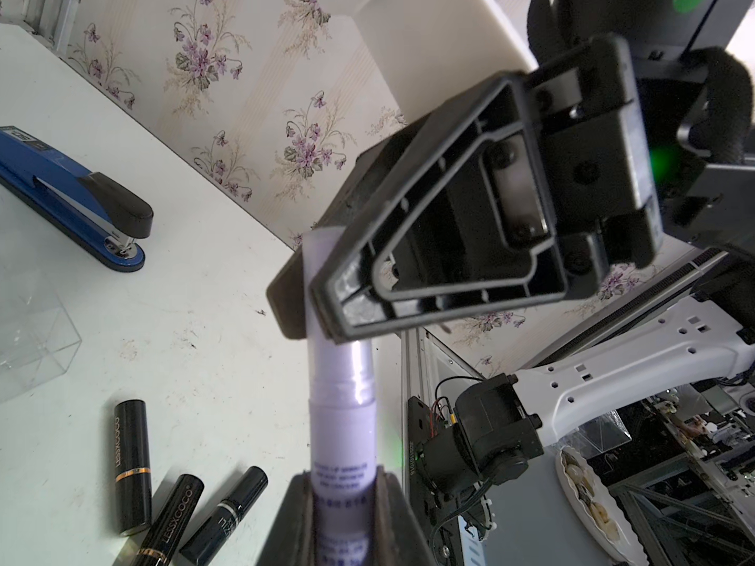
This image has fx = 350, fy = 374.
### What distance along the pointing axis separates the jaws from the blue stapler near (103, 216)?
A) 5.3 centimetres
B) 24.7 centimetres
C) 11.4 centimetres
B)

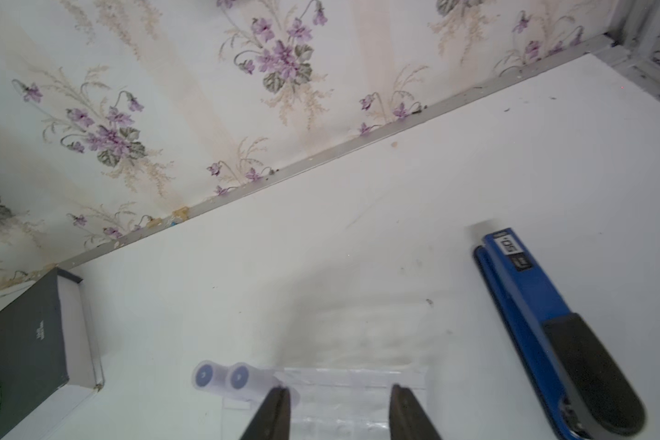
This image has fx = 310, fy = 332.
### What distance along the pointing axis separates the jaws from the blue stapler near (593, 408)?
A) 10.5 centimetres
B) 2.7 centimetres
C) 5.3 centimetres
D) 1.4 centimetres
C)

